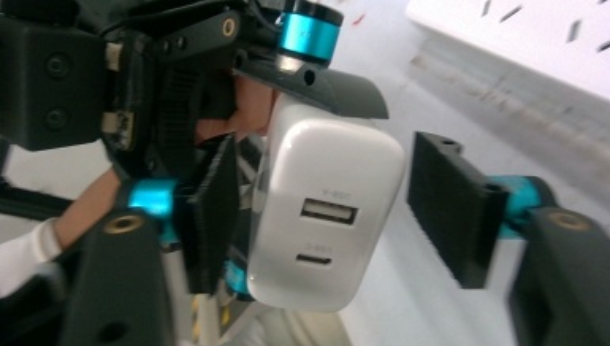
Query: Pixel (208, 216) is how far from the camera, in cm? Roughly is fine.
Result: Looks like 8 cm.
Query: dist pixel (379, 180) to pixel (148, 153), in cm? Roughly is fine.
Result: Looks like 11 cm.
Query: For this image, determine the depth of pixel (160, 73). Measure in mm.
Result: Roughly 135 mm.
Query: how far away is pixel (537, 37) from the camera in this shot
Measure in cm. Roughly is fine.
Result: 13 cm.
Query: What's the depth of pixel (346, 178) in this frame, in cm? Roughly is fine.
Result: Estimated at 7 cm.
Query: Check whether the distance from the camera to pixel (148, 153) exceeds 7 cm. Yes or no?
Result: Yes.
